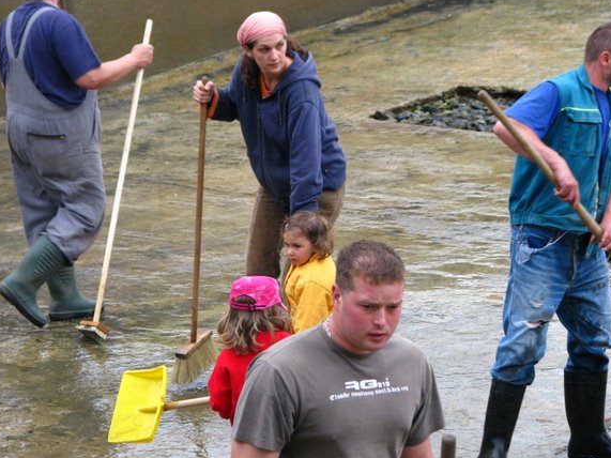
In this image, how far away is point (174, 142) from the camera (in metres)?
23.6

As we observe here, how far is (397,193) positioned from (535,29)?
33.2 feet

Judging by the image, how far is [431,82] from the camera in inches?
1041

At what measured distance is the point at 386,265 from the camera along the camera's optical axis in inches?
270

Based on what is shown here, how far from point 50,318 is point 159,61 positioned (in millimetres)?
13874

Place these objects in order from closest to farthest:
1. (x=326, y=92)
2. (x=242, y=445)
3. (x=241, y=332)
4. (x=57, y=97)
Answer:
(x=242, y=445), (x=241, y=332), (x=57, y=97), (x=326, y=92)

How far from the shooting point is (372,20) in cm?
3168

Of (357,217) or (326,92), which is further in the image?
(326,92)

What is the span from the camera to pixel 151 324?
14.3 m

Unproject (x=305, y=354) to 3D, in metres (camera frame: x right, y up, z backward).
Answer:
(0.00, -0.32, -6.76)

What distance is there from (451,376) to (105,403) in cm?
165

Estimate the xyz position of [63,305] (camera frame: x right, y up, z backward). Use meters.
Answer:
(-1.32, -0.42, -14.48)

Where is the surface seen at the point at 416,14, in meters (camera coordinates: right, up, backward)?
(1.34, 2.58, -31.87)

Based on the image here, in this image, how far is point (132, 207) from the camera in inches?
772

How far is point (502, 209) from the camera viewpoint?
18.7 metres

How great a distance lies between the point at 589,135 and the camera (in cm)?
986

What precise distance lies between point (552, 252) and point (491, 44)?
18815 millimetres

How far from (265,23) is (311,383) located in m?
4.97

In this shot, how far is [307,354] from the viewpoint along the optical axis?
22.2 ft

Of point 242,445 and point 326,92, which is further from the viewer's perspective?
point 326,92

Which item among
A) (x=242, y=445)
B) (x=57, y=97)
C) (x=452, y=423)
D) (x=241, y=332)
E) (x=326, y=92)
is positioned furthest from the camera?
(x=326, y=92)

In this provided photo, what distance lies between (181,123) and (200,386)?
12.5m

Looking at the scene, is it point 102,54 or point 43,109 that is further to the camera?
point 102,54
